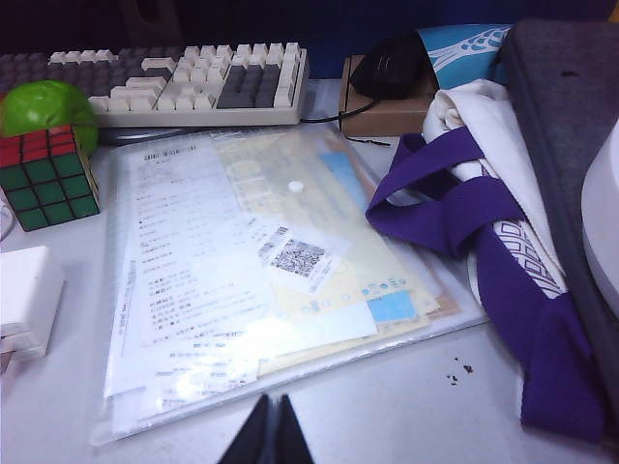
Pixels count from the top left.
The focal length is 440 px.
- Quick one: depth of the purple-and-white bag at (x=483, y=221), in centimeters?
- 25.8 cm
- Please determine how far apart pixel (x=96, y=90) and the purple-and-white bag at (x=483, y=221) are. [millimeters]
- 424 mm
